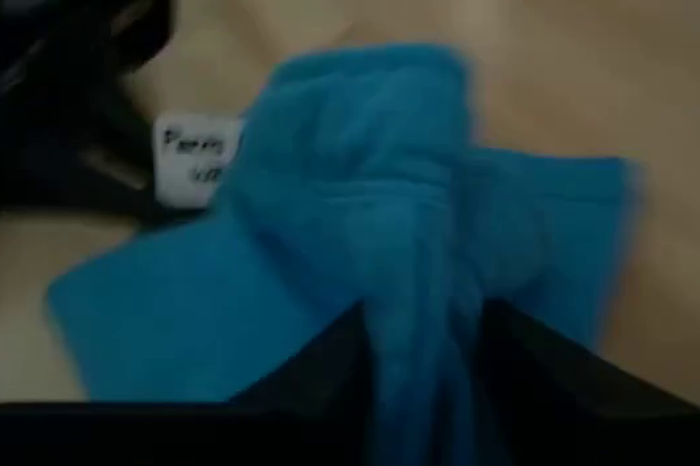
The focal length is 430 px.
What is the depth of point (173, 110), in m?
0.272
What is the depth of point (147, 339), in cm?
13.9
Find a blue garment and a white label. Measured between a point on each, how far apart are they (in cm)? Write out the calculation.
Blue garment: at (419, 223), depth ≈ 11.0 cm
White label: at (196, 139), depth ≈ 16.4 cm
Difference across the image ≈ 8.9 cm
Depth difference = 16.4 - 11.0 = 5.4 cm
Distance = sqrt(difference across the image^2 + depth difference^2) = sqrt(8.9^2 + 5.4^2) = 10.4 cm
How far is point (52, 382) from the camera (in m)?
0.177
